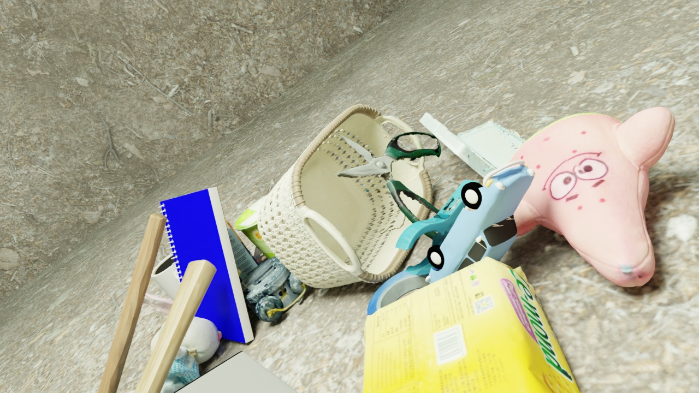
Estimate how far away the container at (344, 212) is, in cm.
65.9
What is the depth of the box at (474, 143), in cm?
72.4
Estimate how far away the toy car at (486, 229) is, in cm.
46.2
